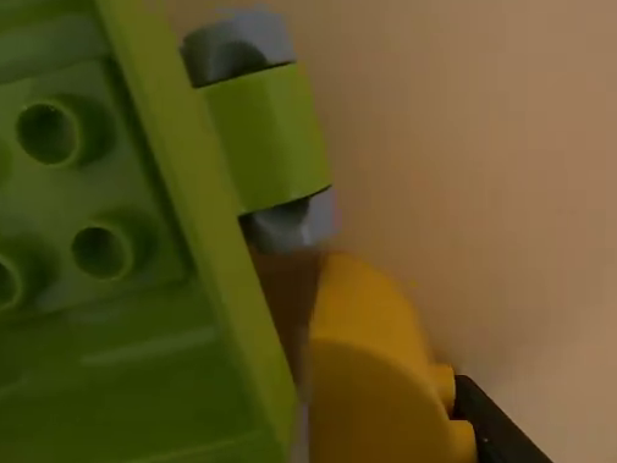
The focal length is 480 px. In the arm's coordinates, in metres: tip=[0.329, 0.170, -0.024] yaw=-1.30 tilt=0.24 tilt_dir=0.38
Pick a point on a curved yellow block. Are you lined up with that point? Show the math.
Curved yellow block: pixel (391, 455)
Going straight down, the gripper lands at: (364, 406)
Gap right in the picture ≈ 0.005 m
Gap up in the picture ≈ 0.008 m, after correcting for the viewing angle (in raw pixels, the point is below the landing spot)
Picture right, in the arm's axes = (cos(yaw), sin(yaw)) = (cos(-1.30), sin(-1.30)) = (0.267, -0.964)
Picture up, in the arm's axes = (-sin(yaw), cos(yaw)) = (0.964, 0.267)
Move = gap right × picture right + gap up × picture up = 0.005 × (0.267, -0.964) + 0.008 × (0.964, 0.267) = (0.009, -0.003) m
Target = tip + move = (0.329, 0.170) + (0.009, -0.003) = (0.338, 0.167) m
Length of the move = √(0.009² + (-0.003)²) = 0.009 m
Lined up (within 0.02 m)? 0.009 < 0.02, so yes
